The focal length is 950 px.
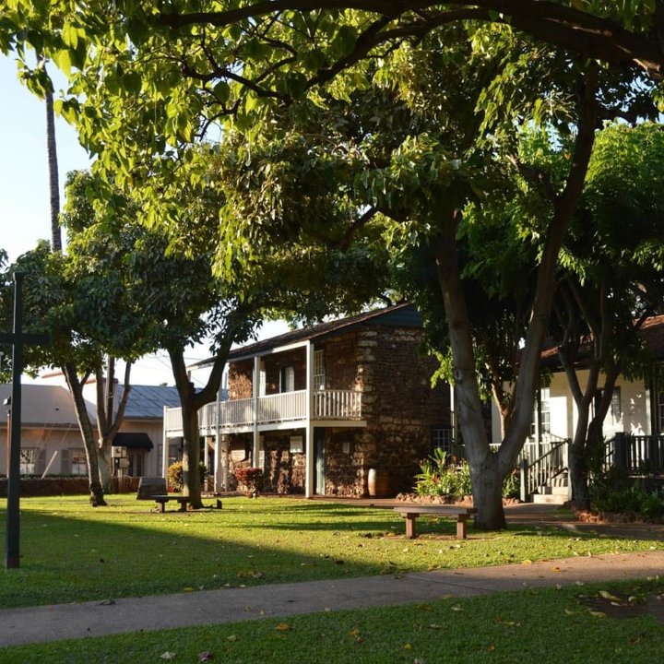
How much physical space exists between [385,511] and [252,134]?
11978 millimetres

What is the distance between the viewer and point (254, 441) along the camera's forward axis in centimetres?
3191

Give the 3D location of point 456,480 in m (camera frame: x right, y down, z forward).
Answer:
(3.35, 4.00, 25.48)

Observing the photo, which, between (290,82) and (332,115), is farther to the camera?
(332,115)

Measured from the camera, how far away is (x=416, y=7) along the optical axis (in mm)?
7562

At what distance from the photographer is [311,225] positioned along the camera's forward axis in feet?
46.1

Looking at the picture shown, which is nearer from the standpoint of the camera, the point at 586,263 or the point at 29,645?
the point at 29,645

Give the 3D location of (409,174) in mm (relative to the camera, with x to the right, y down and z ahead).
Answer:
(906, -1849, 11172)

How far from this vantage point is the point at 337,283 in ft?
76.7

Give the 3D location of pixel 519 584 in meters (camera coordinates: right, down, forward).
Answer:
(1.86, 2.50, 9.41)

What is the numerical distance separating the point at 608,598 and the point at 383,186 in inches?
205

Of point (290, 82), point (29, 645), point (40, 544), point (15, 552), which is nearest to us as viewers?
point (29, 645)

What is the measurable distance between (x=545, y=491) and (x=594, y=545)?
10.5 m

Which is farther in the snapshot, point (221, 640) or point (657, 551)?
point (657, 551)

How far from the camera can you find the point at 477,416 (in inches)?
615

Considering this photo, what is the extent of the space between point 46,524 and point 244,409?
15.4m

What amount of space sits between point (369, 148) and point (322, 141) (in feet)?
2.50

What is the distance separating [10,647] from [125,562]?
533 cm

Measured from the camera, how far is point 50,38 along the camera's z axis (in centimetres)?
734

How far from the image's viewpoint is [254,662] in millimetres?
6016

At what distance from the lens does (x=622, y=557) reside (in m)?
11.8

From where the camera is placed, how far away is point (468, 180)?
36.3ft

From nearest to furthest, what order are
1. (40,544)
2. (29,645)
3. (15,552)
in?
(29,645) < (15,552) < (40,544)
